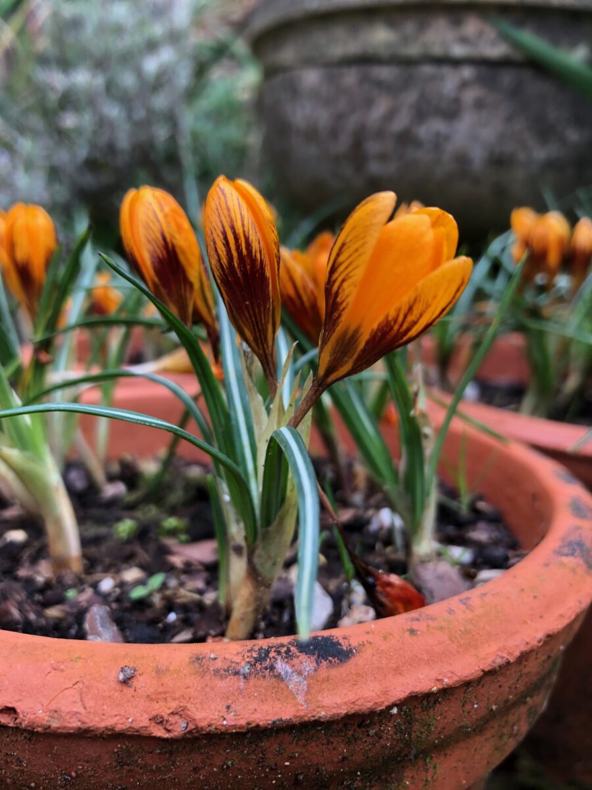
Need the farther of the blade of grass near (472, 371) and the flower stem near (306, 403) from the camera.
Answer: Seen from the camera, of the blade of grass near (472, 371) and the flower stem near (306, 403) the further one is the blade of grass.
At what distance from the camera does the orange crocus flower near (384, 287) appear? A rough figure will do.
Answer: The orange crocus flower near (384, 287) lies at roughly 7 inches from the camera.
